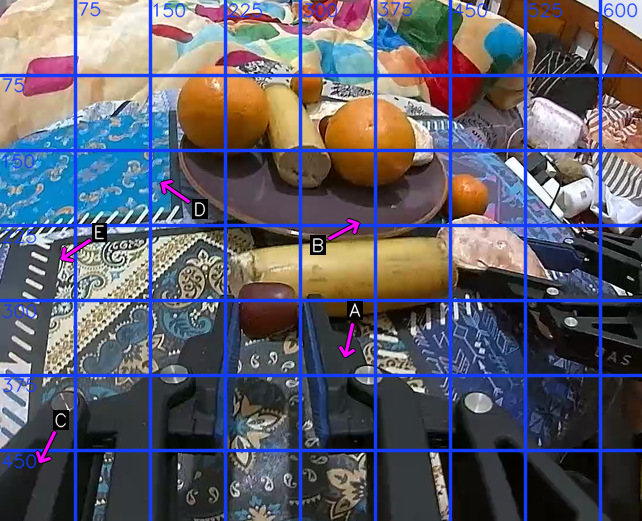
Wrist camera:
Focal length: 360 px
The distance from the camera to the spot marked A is 9.0cm.
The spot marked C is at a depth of 4.4cm.
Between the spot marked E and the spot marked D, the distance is 8.8cm.
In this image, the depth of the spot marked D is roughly 22.6cm.
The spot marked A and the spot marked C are 7.4cm apart.
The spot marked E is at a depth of 17.0cm.
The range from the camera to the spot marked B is 21.9cm.
